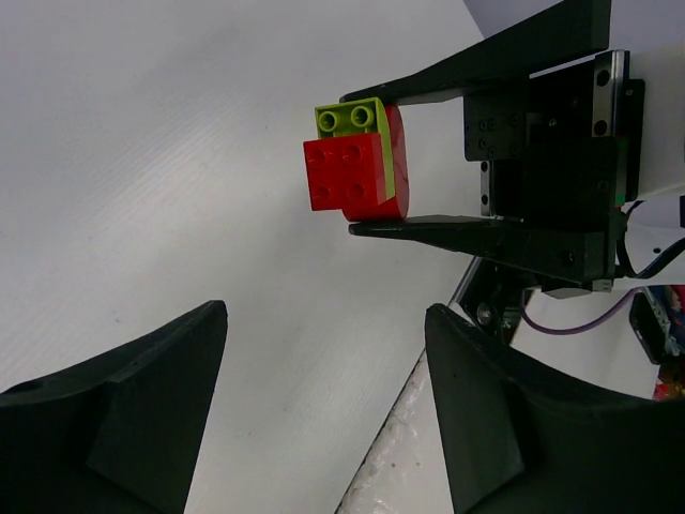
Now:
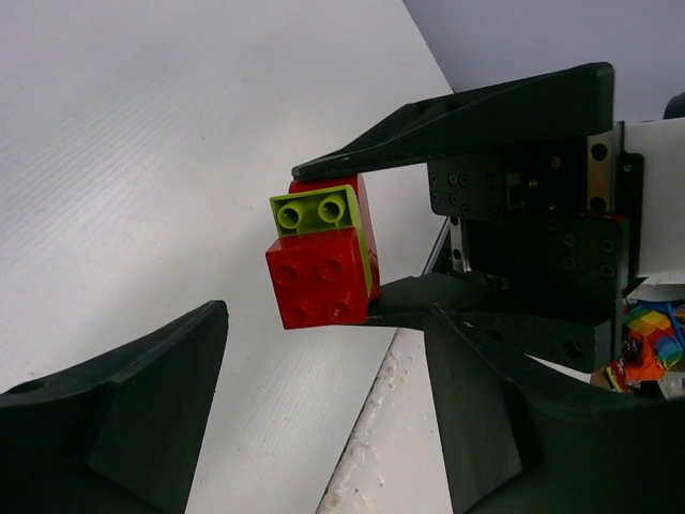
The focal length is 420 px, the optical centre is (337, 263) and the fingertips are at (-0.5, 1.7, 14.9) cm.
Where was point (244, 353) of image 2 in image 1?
[295, 323]
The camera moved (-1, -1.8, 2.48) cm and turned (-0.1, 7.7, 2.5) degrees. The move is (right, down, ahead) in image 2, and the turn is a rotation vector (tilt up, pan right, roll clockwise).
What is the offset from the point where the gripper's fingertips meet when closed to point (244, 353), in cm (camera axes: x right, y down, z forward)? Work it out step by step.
In image 1: (295, 323)
Lens distortion: small
Without the rotation = (295, 323) rotated by (0.1, -7.7, -2.5) degrees = (240, 327)
Parallax in y = 327 − 353 = -26 px
Pixels from centre = 327 − 263 = 64 px
Depth = (focal length × move down − pixels from centre × move ahead) ÷ parallax = (420 × (-1.8) − 64 × 2.48) ÷ (-26) = (-756 − 158.72) ÷ (-26) = -914.72 ÷ (-26) = 35.2 cm
Right of the camera = (x − centre x) × depth ÷ focal length = (244 − 337) × 35.2 ÷ 420 = -7.8 cm
Down from the camera = (y − centre y) × depth ÷ focal length = (353 − 263) × 35.2 ÷ 420 = 7.5 cm
Offset = (right, down, depth) − fingertips = (-7.8, 7.5, 35.2) − (-0.5, 1.7, 14.9) = (-7.3, 5.8, 20.3) cm
Is that point where the fingertips would close? no
